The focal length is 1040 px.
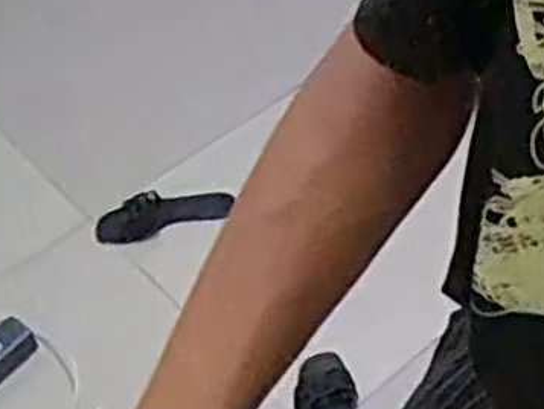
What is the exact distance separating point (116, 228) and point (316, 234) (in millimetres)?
1465

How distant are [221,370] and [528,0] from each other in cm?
19.3

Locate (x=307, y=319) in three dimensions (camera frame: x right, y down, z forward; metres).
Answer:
(0.015, 0.048, 0.434)

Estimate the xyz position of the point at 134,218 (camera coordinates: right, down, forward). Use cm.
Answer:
(-24.1, 2.5, 186.1)

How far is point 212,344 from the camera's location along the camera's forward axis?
0.425 metres

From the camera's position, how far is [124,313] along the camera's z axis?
1.766 meters

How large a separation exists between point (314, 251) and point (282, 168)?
1.46 inches

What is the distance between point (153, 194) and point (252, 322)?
148.9cm

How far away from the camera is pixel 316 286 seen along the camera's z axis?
0.432 m

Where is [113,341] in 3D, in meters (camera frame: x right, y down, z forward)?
(-0.259, 0.224, 1.739)

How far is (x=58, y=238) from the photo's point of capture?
1.849 metres

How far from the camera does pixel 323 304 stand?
436 mm

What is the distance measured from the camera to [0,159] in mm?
1979

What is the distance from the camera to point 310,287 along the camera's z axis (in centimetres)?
43.0

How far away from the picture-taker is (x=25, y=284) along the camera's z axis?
1.778 meters

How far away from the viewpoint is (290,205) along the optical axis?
1.388ft
